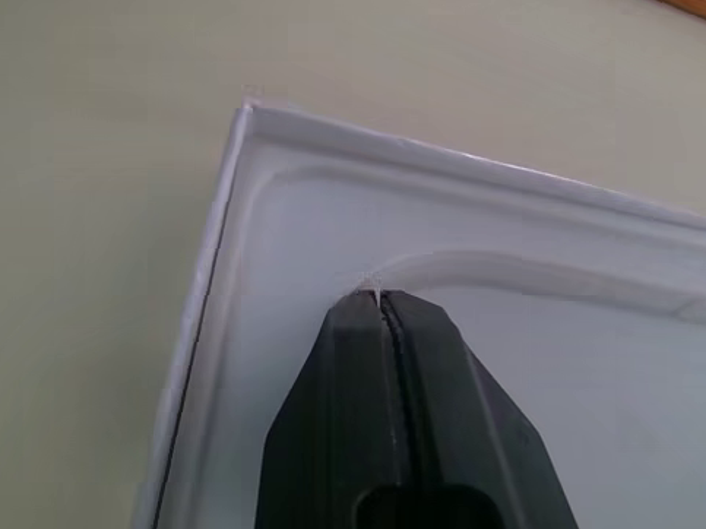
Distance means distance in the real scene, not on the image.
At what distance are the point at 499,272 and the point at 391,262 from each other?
22 millimetres

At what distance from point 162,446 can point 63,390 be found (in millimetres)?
24

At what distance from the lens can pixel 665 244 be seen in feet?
0.40

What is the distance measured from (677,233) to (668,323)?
1.9 cm

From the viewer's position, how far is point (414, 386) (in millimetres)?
67

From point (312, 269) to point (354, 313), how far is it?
0.081 ft

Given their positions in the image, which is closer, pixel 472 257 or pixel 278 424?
pixel 278 424

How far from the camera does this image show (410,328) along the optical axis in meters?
0.08

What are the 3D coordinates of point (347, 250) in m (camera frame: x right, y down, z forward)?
(-0.001, -0.003, 0.107)

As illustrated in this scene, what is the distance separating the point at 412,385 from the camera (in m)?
0.07

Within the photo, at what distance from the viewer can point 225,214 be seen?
0.331 ft

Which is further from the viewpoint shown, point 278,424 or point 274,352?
point 274,352

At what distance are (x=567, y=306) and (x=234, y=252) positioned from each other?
0.219 ft

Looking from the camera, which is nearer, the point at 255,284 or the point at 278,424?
the point at 278,424

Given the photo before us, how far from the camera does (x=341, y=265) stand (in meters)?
0.11

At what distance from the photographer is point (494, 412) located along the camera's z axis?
0.07 meters

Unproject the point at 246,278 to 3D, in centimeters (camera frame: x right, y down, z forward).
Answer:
(-1.8, 0.2, 9.9)

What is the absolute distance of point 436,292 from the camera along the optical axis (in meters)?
0.11

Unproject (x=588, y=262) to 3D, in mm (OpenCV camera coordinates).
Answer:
(47, 0, 117)

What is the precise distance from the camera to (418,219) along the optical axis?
0.366ft

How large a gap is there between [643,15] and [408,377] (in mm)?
188
